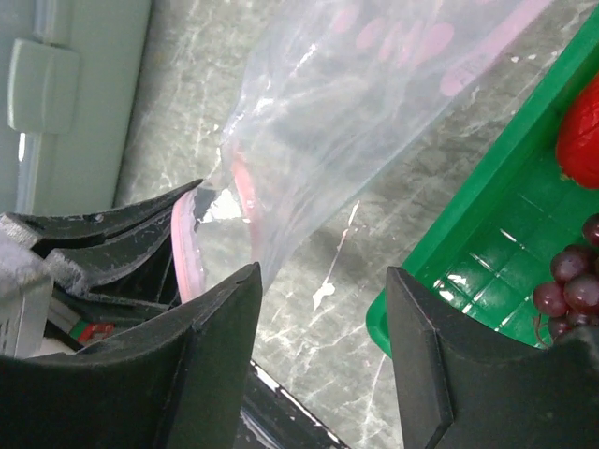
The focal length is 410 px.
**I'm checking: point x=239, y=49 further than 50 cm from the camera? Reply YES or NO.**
NO

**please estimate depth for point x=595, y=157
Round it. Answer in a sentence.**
The depth is 21 cm.

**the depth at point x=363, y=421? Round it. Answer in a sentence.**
The depth is 37 cm.

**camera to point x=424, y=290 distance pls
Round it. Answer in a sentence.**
I'd estimate 11 cm.

